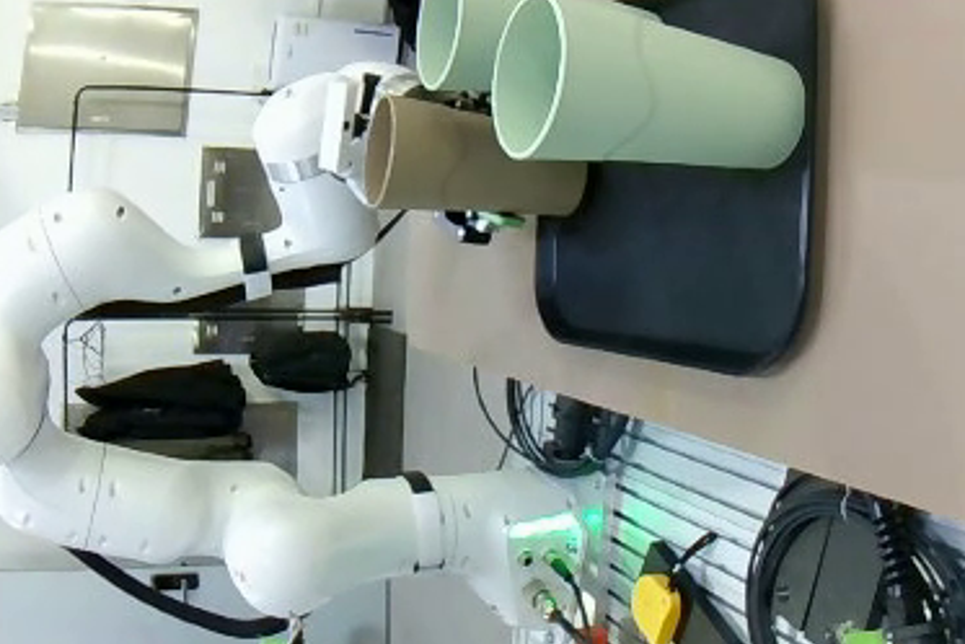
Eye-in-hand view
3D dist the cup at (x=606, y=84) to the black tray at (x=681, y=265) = 8.0 in
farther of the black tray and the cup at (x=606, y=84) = the black tray
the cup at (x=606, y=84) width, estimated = 3.0 in
